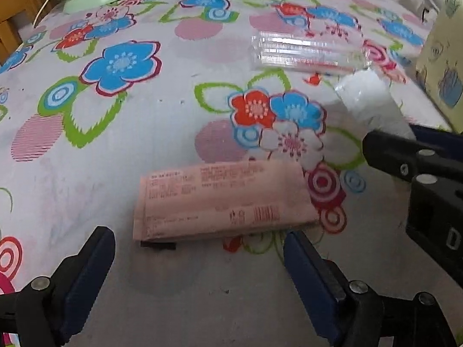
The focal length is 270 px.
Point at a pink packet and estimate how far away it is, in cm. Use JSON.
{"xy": [248, 196], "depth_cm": 13.0}
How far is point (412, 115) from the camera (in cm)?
16.0
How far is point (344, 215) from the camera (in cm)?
12.4
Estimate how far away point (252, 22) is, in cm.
26.4
